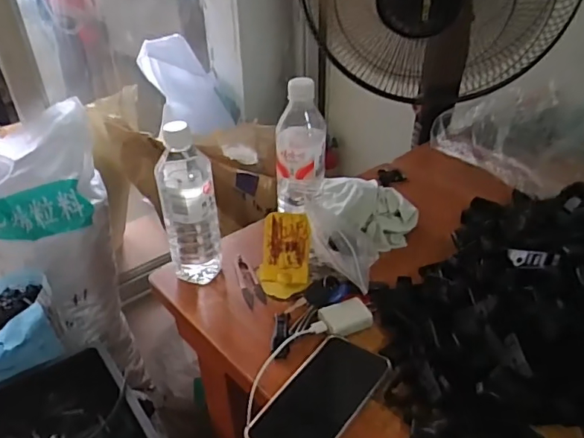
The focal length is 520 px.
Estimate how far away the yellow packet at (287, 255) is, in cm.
67.2
